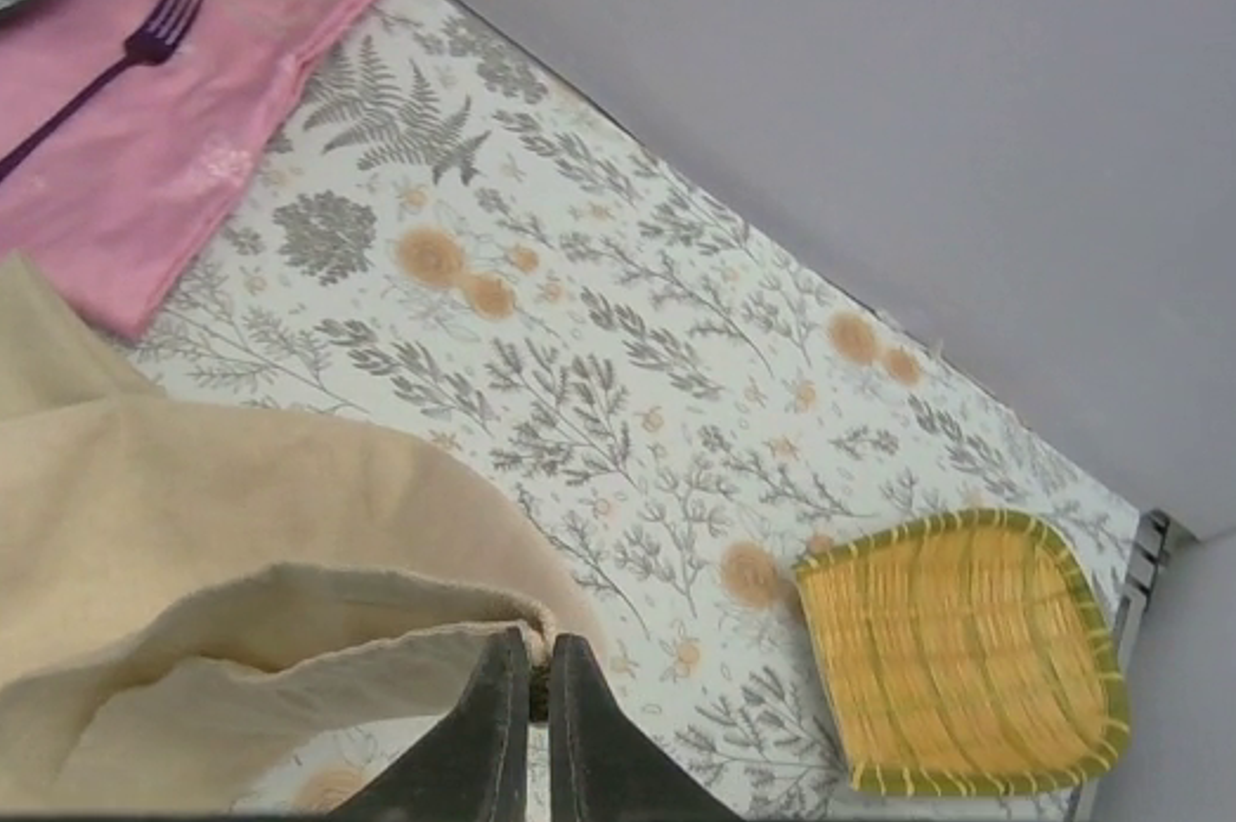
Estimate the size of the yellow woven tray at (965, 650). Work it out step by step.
Actual size ≈ 16.1 cm
Edges: (925, 519), (1007, 795)
Size in pixels = sqrt((1007 - 925)^2 + (795 - 519)^2) = 288 px
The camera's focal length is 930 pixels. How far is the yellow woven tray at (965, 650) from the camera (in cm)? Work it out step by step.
Distance from the camera = focal length * actual size / size in pixels = 930 * 16.1 / 288 = 52.0 cm
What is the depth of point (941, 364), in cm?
66.0
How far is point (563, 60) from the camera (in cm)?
62.7
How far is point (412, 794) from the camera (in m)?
0.083
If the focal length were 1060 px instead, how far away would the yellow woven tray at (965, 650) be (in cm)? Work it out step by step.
Distance from the camera = focal length * actual size / size in pixels = 1060 * 16.1 / 288 = 59.3 cm
